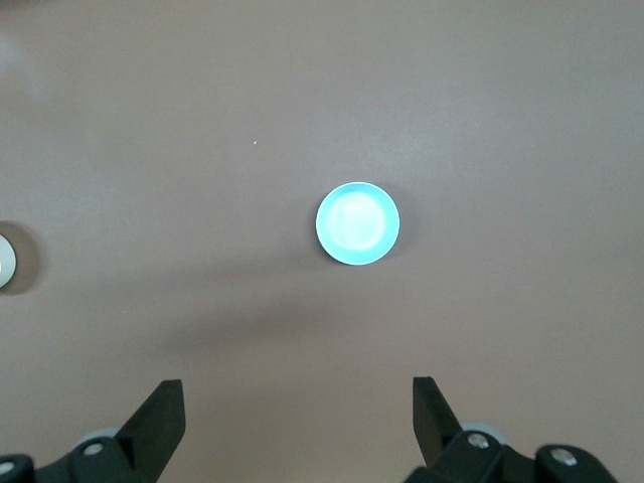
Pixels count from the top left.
### Not the pixel distance, the real one: how far is the surface at column 555, row 373 from the surface at column 124, row 438 (cm)?
68.2 centimetres

### Depth to the surface at column 124, row 438, please. (Unit: cm)
11.4 centimetres

### How much distance separates the camera from the surface at column 396, row 317 (cm)?
61.7 centimetres

